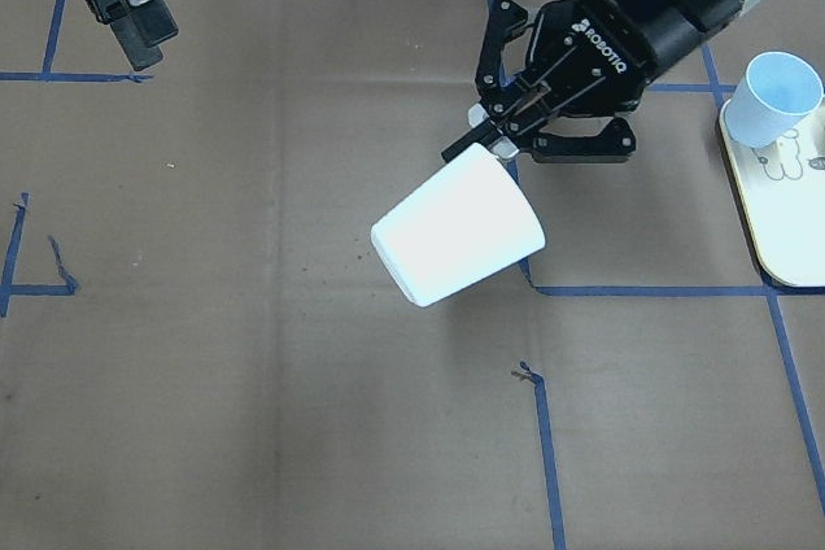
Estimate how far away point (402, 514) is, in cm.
76.1
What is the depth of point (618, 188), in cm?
92.9
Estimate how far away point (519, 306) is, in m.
0.86
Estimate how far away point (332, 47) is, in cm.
99.4
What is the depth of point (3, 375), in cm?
80.0
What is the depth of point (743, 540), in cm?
76.2
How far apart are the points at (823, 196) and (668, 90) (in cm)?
18.8
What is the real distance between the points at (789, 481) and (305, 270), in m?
0.47
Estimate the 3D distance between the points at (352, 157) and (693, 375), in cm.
38.4
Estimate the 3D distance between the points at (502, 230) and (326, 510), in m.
0.36
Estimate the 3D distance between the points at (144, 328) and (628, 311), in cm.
45.5
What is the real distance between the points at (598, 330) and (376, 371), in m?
0.21
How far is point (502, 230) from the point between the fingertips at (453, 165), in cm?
5.4
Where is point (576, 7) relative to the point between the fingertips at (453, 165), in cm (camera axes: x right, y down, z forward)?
7.4, -9.6, -0.7
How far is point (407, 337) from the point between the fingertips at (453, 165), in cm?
32.5
